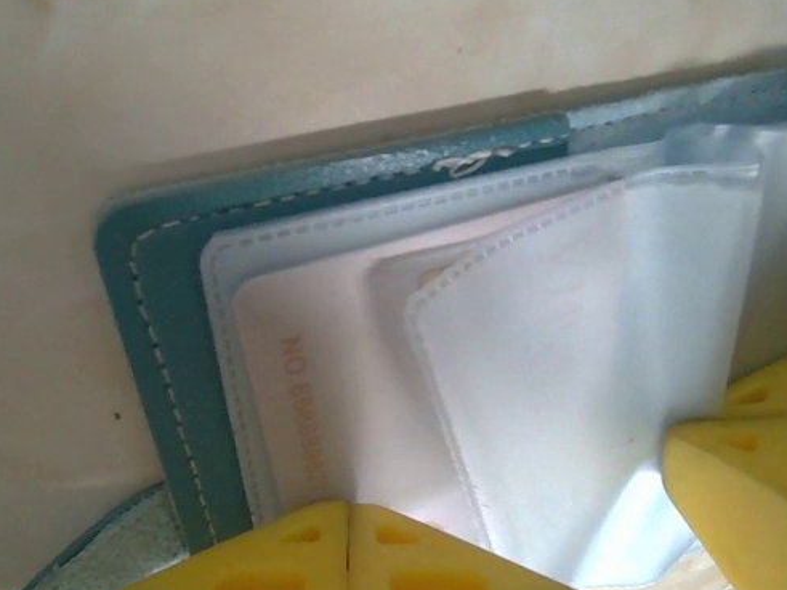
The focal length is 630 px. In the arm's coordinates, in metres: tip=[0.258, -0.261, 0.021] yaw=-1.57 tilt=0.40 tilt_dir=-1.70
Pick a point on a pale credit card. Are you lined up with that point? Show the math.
Pale credit card: at (306, 380)
Spot straight below the gripper: (328, 494)
Error right in the picture: about -0.006 m
Error up in the picture: about 0.029 m
Picture right, in the arm's axes = (cos(yaw), sin(yaw)) = (cos(-1.57), sin(-1.57)) = (0.001, -1.000)
Picture up, in the arm's axes = (-sin(yaw), cos(yaw)) = (1.000, 0.001)
Move = error right * picture right + error up * picture up = -0.006 * (0.001, -1.000) + 0.029 * (1.000, 0.001) = (0.029, 0.006) m
Goal = tip + move = (0.258, -0.261) + (0.029, 0.006) = (0.287, -0.255) m
Distance to move = sqrt(0.029^2 + 0.006^2) = 0.030 m
Lined up (within 0.02 m)? 0.030 >= 0.02, so no
